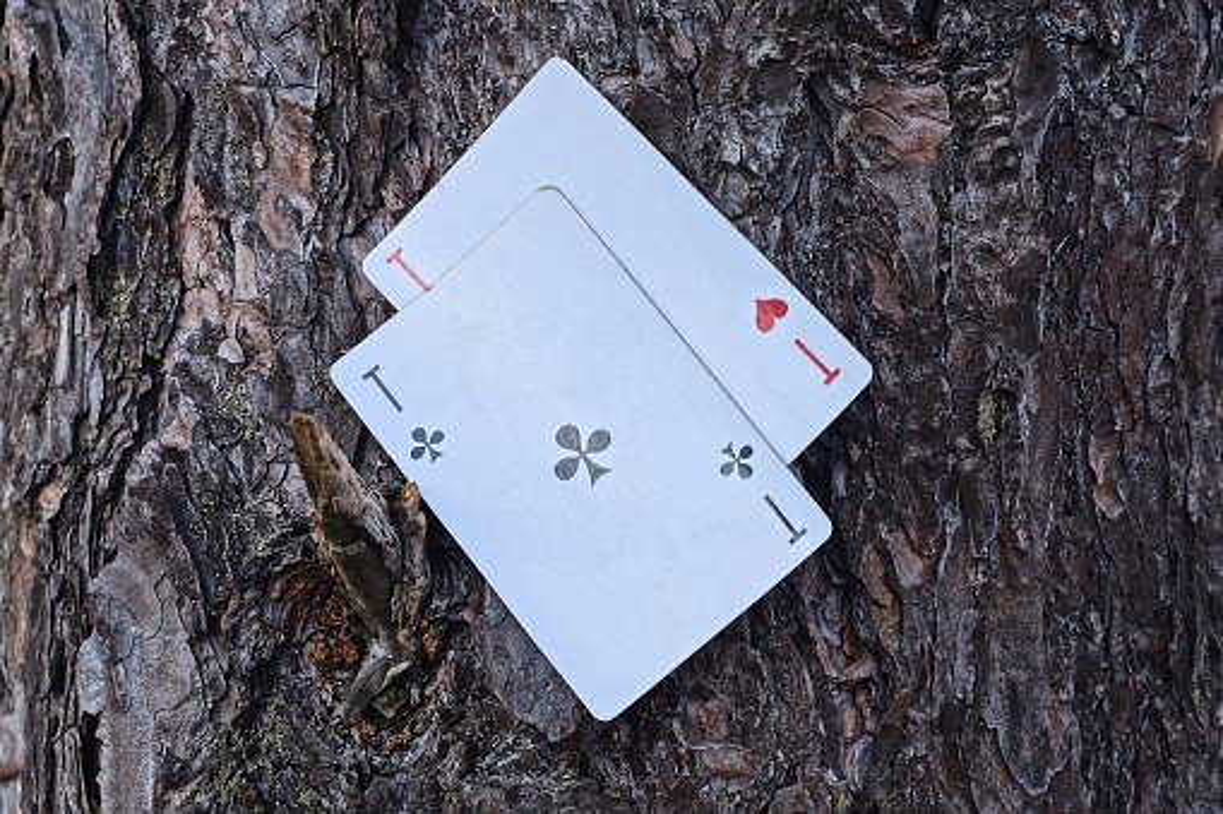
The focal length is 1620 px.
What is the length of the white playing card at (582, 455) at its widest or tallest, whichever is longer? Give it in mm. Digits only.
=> 88
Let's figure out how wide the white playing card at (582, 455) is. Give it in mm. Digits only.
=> 59
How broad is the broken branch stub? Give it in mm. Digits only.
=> 18
